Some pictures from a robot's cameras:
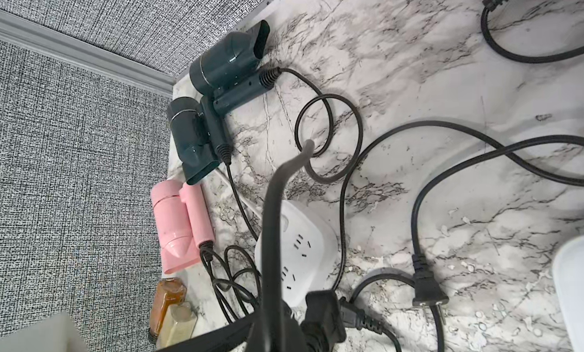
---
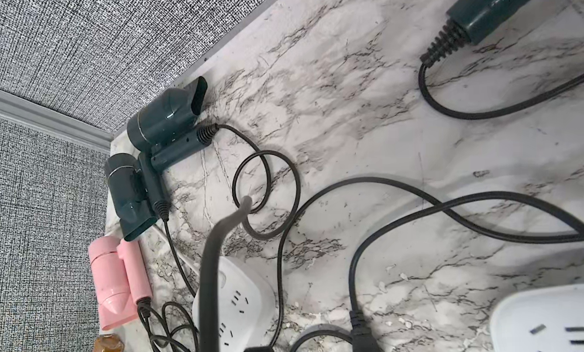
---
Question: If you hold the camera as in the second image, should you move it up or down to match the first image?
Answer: Down.

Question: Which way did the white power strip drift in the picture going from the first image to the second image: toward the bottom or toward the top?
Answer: Toward the bottom.

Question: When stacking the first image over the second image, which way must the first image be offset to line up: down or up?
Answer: Down.

